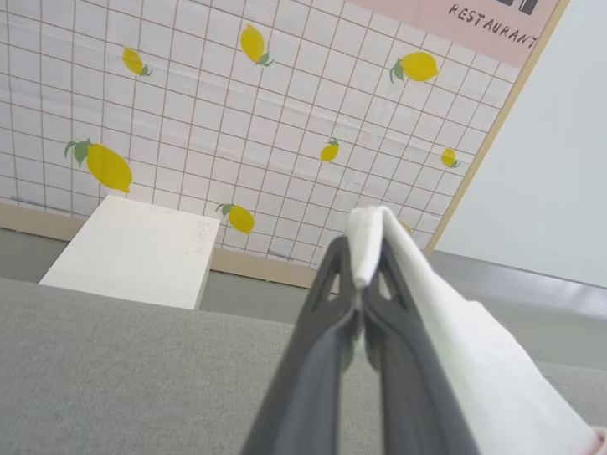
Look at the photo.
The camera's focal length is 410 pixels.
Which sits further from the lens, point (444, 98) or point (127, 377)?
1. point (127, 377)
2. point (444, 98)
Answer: 2
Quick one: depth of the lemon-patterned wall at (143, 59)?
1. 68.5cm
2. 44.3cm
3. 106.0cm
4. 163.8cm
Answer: 1
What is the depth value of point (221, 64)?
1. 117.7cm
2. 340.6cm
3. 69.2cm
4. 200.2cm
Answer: 3
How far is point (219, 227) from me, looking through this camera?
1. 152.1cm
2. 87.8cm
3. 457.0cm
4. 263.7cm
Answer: 2
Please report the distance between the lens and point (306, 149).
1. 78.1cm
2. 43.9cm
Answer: 1
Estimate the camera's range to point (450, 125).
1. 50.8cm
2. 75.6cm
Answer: 2
